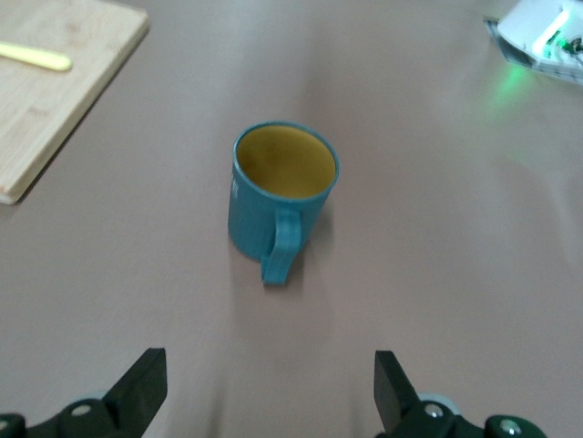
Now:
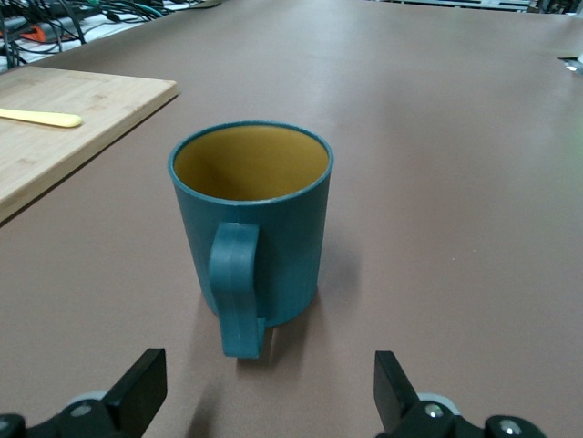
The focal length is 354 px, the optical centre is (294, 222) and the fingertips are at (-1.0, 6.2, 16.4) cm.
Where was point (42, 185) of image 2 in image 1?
[60, 138]
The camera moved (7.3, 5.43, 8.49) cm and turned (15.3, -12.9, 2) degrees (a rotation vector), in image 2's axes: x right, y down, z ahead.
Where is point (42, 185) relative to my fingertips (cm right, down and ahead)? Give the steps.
In image 1: (60, 138)
Lens distortion: small
Without the rotation = (60, 138) rotated by (-15.3, 12.9, -2) degrees = (164, 244)
Parallax in x = 164 - 42 = 122 px
Pixels from centre = 164 - 294 = -130 px
Depth = (focal length · move right - pixels from centre · move ahead) / parallax = (354 · 7.3 - (-130) · 8.49) / 122 = (2584.2 - (-1103.7)) / 122 = 3687.9 / 122 = 30.2 cm
Right of the camera ≈ -21.8 cm
Down from the camera ≈ -3.2 cm
Offset = (right, down, depth) - fingertips = (-21.8, -3.2, 30.2) - (-1.0, 6.2, 16.4) = (-20.8, -9.4, 13.8) cm
Would closing now pinch that exact spot? no
